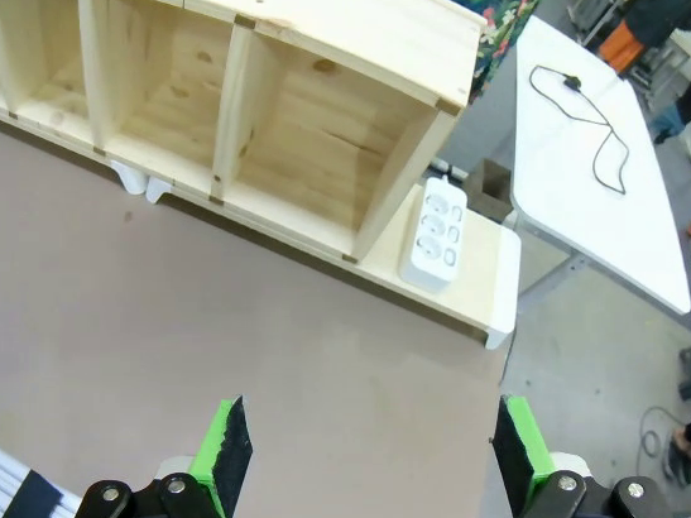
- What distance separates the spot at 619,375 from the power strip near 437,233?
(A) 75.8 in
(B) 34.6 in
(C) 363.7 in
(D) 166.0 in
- (A) 75.8 in
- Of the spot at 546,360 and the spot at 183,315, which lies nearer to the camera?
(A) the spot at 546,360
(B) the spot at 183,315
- (B) the spot at 183,315
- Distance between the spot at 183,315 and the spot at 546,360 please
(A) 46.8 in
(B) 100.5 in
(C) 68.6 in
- (C) 68.6 in
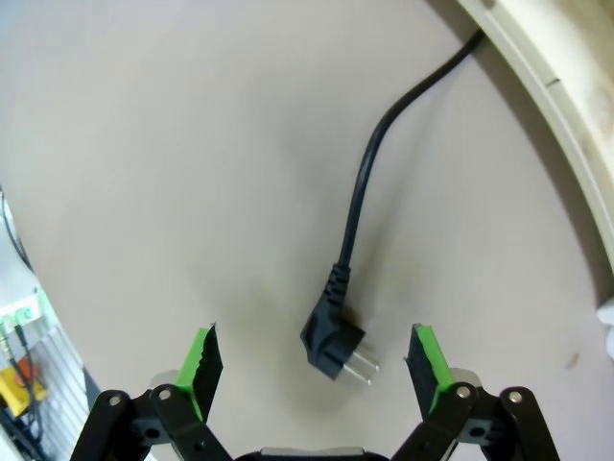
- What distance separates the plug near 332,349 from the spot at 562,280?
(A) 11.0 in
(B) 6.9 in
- (B) 6.9 in
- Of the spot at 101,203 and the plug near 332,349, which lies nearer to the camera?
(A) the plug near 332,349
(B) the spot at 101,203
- (A) the plug near 332,349
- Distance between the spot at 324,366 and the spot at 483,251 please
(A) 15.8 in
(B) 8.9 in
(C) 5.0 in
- (C) 5.0 in
